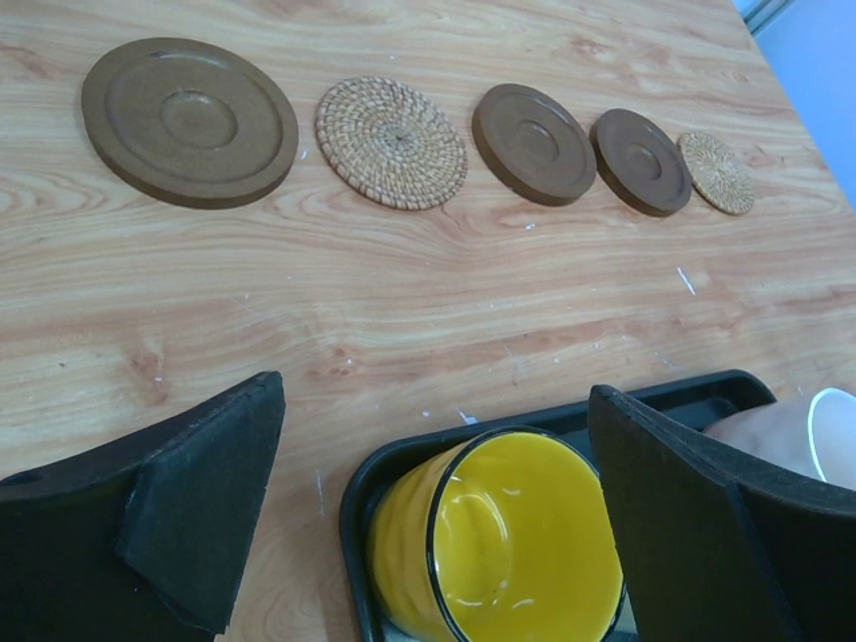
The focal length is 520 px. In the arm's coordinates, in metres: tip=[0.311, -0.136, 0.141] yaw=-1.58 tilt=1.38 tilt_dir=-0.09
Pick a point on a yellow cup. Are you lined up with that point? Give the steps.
Yellow cup: pixel (491, 545)
Going straight down, the gripper lands at: (327, 475)
Offset right in the image ≈ 0.086 m
Offset up in the image ≈ -0.026 m
Image right, in the arm's axes = (cos(yaw), sin(yaw)) = (cos(-1.58), sin(-1.58)) = (-0.009, -1.000)
Image up, in the arm's axes = (-sin(yaw), cos(yaw)) = (1.000, -0.009)
Move = offset right × image right + offset up × image up = 0.086 × (-0.009, -1.000) + (-0.026) × (1.000, -0.009) = (-0.027, -0.086) m
Target = tip + move = (0.311, -0.136) + (-0.027, -0.086) = (0.284, -0.222) m
Distance to move = √((-0.027)² + (-0.086)²) = 0.090 m
Lined up (within 0.02 m)? 0.090 ≥ 0.02, so no
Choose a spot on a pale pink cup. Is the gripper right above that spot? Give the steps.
Pale pink cup: pixel (804, 435)
Going straight down, the gripper lands at: (327, 475)
Offset right in the image ≈ 0.244 m
Offset up in the image ≈ 0.032 m
Image right, in the arm's axes = (cos(yaw), sin(yaw)) = (cos(-1.58), sin(-1.58)) = (-0.009, -1.000)
Image up, in the arm's axes = (-sin(yaw), cos(yaw)) = (1.000, -0.009)
Move = offset right × image right + offset up × image up = 0.244 × (-0.009, -1.000) + 0.032 × (1.000, -0.009) = (0.030, -0.244) m
Target = tip + move = (0.311, -0.136) + (0.030, -0.244) = (0.341, -0.380) m
Distance to move = √(0.030² + (-0.244)²) = 0.246 m
Lined up (within 0.02 m)? 0.246 ≥ 0.02, so no
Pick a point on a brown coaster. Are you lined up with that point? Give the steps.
Brown coaster: pixel (189, 121)
Going straight down, the gripper lands at: (327, 475)
Offset right in the image ≈ -0.105 m
Offset up in the image ≈ 0.179 m
Image right, in the arm's axes = (cos(yaw), sin(yaw)) = (cos(-1.58), sin(-1.58)) = (-0.009, -1.000)
Image up, in the arm's axes = (-sin(yaw), cos(yaw)) = (1.000, -0.009)
Move = offset right × image right + offset up × image up = -0.105 × (-0.009, -1.000) + 0.179 × (1.000, -0.009) = (0.180, 0.103) m
Target = tip + move = (0.311, -0.136) + (0.180, 0.103) = (0.491, -0.033) m
Distance to move = √(0.180² + 0.103²) = 0.207 m
Lined up (within 0.02 m)? 0.207 ≥ 0.02, so no
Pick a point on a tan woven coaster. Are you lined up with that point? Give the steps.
Tan woven coaster: pixel (384, 137)
Going straight down, the gripper lands at: (327, 475)
Offset right in the image ≈ 0.007 m
Offset up in the image ≈ 0.219 m
Image right, in the arm's axes = (cos(yaw), sin(yaw)) = (cos(-1.58), sin(-1.58)) = (-0.009, -1.000)
Image up, in the arm's axes = (-sin(yaw), cos(yaw)) = (1.000, -0.009)
Move = offset right × image right + offset up × image up = 0.007 × (-0.009, -1.000) + 0.219 × (1.000, -0.009) = (0.219, -0.009) m
Target = tip + move = (0.311, -0.136) + (0.219, -0.009) = (0.530, -0.145) m
Distance to move = √(0.219² + (-0.009)²) = 0.219 m
Lined up (within 0.02 m)? 0.219 ≥ 0.02, so no
